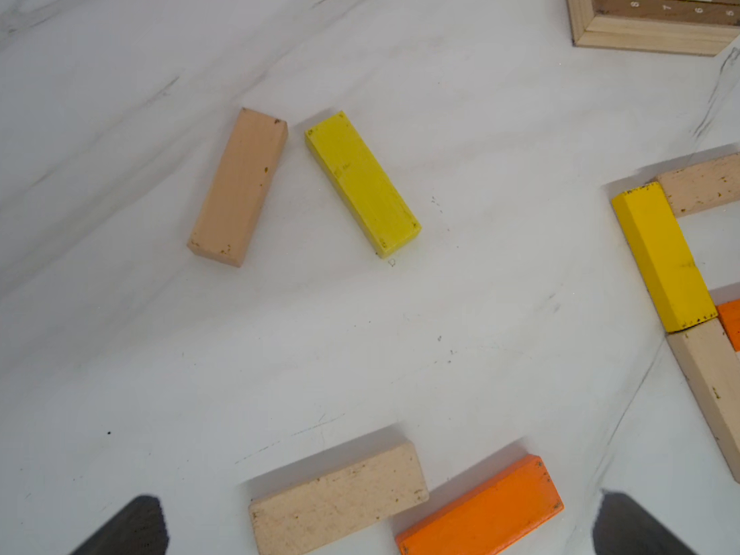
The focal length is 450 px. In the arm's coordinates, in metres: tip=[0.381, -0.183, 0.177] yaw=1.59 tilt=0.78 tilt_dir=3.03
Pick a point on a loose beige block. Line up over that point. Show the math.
Loose beige block: pixel (336, 506)
Where the gripper would land: (345, 457)
Error right in the image ≈ -0.005 m
Error up in the image ≈ -0.020 m
Image right, in the arm's axes = (cos(yaw), sin(yaw)) = (cos(1.59), sin(1.59)) = (-0.019, 1.000)
Image up, in the arm's axes = (-sin(yaw), cos(yaw)) = (-1.000, -0.019)
Move = error right × image right + error up × image up = -0.005 × (-0.019, 1.000) + (-0.020) × (-1.000, -0.019) = (0.020, -0.005) m
New position = tip + move = (0.381, -0.183) + (0.020, -0.005) = (0.401, -0.188) m
Distance to move = √(0.020² + (-0.005)²) = 0.021 m
Lined up before moving (within 0.02 m)? 0.021 ≥ 0.02, so no
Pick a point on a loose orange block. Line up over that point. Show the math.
Loose orange block: pixel (481, 526)
Where the gripper would land: (345, 457)
Error right in the image ≈ 0.070 m
Error up in the image ≈ -0.031 m
Image right, in the arm's axes = (cos(yaw), sin(yaw)) = (cos(1.59), sin(1.59)) = (-0.019, 1.000)
Image up, in the arm's axes = (-sin(yaw), cos(yaw)) = (-1.000, -0.019)
Move = error right × image right + error up × image up = 0.070 × (-0.019, 1.000) + (-0.031) × (-1.000, -0.019) = (0.030, 0.071) m
New position = tip + move = (0.381, -0.183) + (0.030, 0.071) = (0.411, -0.112) m
Distance to move = √(0.030² + 0.071²) = 0.077 m
Lined up before moving (within 0.02 m)? 0.077 ≥ 0.02, so no
